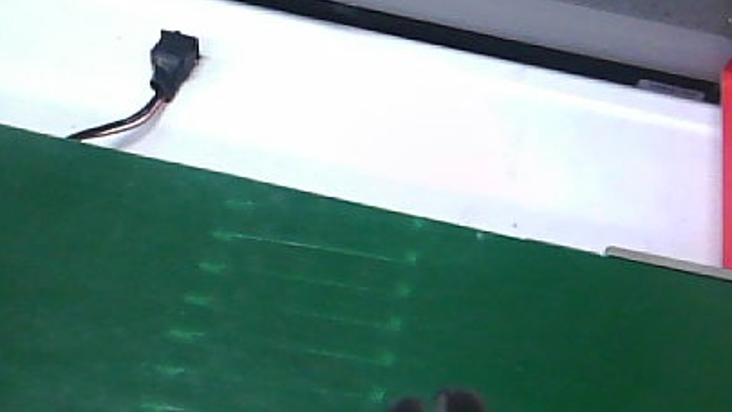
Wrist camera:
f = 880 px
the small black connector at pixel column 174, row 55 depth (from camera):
48 centimetres.
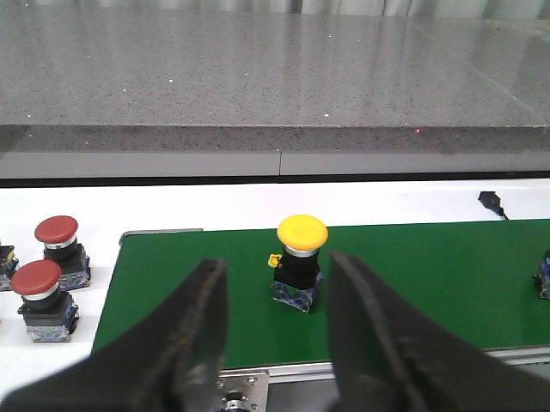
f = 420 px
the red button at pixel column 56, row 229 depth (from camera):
41 centimetres.
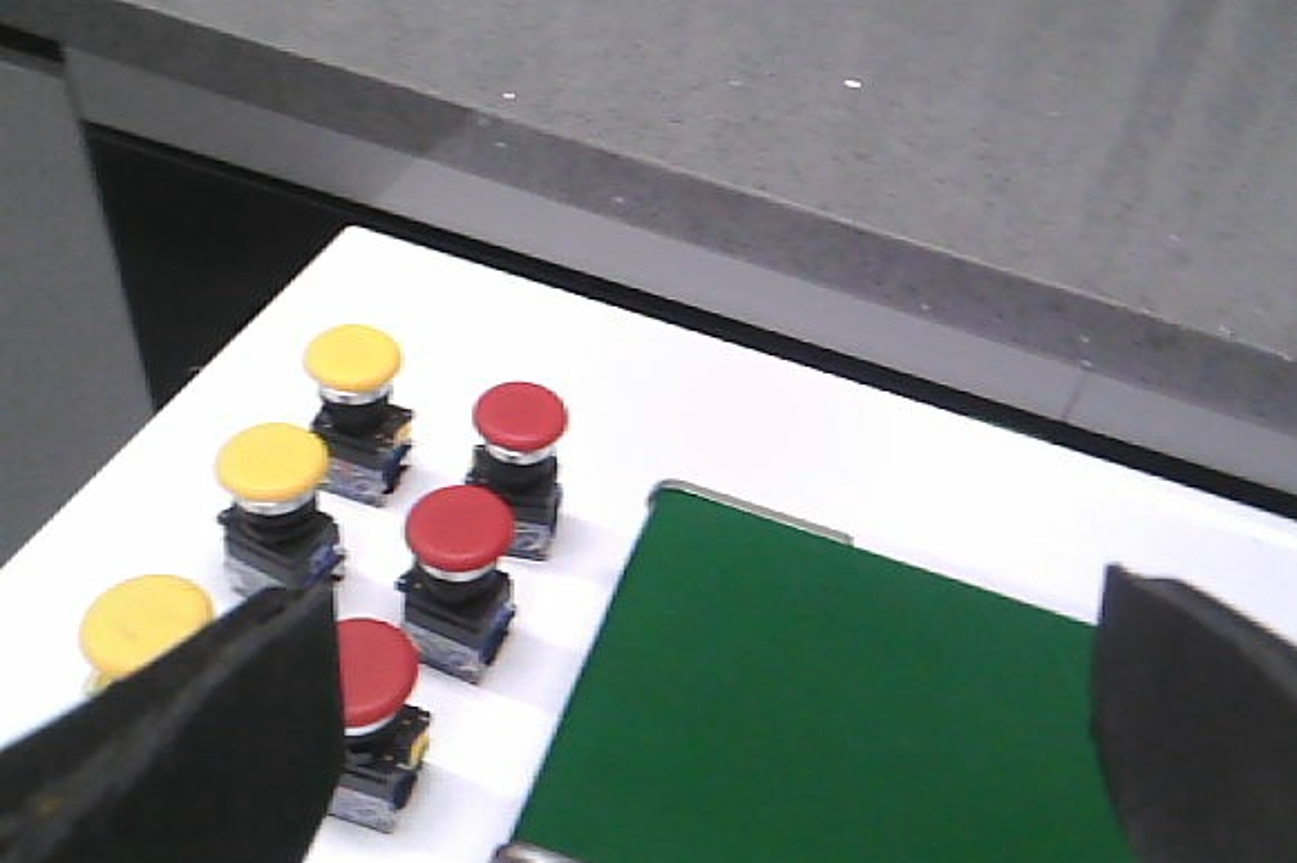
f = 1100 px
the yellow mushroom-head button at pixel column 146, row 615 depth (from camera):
35 centimetres.
